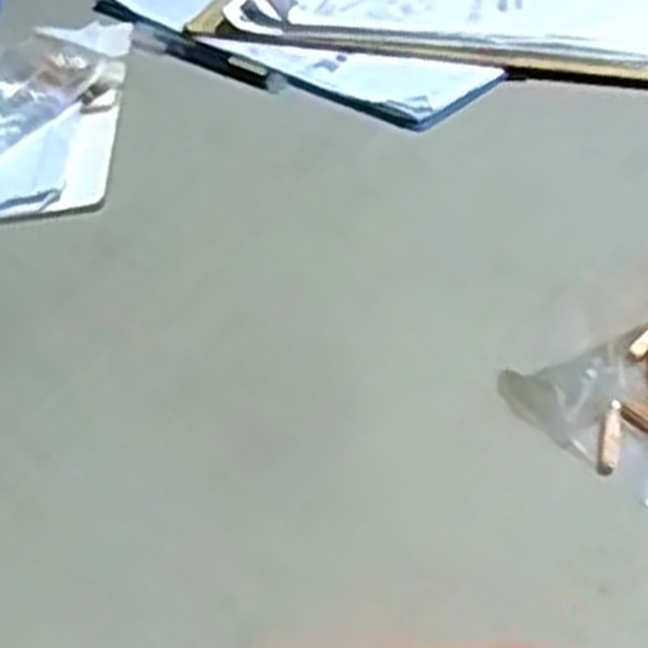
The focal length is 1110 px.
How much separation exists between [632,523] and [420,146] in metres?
0.280

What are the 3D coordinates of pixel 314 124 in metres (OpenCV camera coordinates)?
(-0.005, -0.115, 0.645)

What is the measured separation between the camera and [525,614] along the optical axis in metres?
0.369

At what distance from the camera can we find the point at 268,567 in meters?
0.396

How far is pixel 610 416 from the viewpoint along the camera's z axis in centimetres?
42.7

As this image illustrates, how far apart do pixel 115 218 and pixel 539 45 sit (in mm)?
274

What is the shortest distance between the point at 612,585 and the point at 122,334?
24.3cm

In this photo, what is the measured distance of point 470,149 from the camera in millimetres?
602

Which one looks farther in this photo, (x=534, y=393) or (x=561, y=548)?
(x=534, y=393)

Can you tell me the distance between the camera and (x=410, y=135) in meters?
0.618

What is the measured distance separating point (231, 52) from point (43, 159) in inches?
6.11

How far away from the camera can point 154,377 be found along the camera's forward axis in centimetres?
47.4

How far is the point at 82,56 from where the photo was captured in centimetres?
67.7

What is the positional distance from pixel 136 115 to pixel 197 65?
0.199 feet

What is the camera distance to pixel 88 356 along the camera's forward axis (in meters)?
0.491

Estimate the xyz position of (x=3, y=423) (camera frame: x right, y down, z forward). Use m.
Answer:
(-0.137, 0.043, 0.470)

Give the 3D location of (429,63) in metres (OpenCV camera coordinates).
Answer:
(0.062, -0.154, 0.664)

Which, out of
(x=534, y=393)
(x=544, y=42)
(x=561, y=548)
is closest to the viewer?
(x=561, y=548)

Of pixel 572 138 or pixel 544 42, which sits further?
pixel 544 42

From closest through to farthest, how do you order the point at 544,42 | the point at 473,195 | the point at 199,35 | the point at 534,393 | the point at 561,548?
the point at 561,548 → the point at 534,393 → the point at 473,195 → the point at 544,42 → the point at 199,35

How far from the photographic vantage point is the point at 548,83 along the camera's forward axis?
25.36 inches

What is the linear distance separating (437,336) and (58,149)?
0.914 feet

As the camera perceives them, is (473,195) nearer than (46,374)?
No
